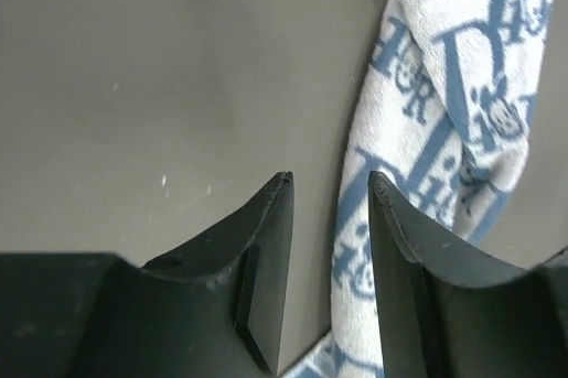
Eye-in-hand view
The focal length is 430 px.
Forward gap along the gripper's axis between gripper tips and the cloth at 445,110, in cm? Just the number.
7.6

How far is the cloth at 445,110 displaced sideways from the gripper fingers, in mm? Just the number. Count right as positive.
62

